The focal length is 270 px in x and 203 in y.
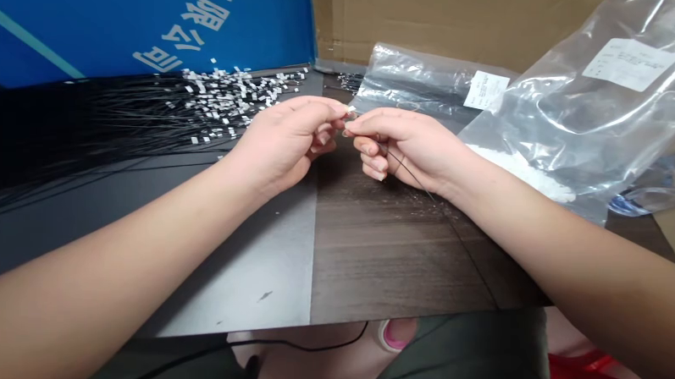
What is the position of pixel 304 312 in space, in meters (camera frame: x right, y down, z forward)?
(-0.025, 0.129, 0.243)

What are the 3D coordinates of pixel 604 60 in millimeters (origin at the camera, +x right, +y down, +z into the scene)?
(283, -179, 231)

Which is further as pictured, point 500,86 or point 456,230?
point 500,86

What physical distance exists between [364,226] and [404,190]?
0.073 m

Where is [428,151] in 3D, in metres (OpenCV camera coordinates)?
(0.076, -0.041, 0.212)

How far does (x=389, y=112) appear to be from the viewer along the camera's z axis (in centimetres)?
25.2

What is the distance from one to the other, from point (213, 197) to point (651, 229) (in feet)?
1.478

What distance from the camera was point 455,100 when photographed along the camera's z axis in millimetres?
349

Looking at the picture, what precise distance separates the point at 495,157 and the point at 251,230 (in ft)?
0.989

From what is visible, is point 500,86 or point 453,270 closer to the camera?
point 453,270

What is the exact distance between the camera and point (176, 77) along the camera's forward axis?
356 millimetres

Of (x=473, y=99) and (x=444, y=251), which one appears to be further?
(x=473, y=99)

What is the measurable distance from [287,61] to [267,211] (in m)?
0.329

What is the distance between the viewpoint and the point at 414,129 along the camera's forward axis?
0.698 feet

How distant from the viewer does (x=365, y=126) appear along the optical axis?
23.0 cm

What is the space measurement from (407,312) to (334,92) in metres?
0.380

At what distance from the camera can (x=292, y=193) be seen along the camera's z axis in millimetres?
307

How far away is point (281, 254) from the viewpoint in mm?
271

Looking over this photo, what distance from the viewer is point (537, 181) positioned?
293mm

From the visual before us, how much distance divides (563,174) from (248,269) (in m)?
0.377

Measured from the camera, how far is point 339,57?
39.1 cm
